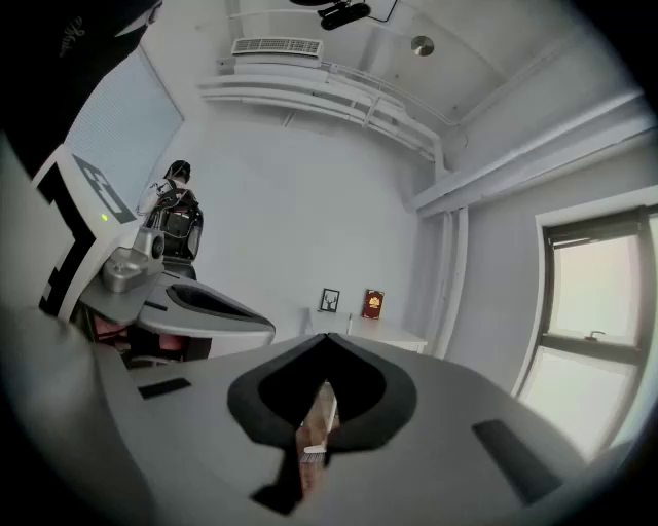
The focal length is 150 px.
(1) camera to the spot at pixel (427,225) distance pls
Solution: Estimated at 1.70 m.
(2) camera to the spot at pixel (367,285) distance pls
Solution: Estimated at 1.50 m.
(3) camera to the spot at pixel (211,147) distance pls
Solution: Estimated at 1.28 m.
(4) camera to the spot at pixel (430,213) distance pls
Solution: Estimated at 1.52 m.
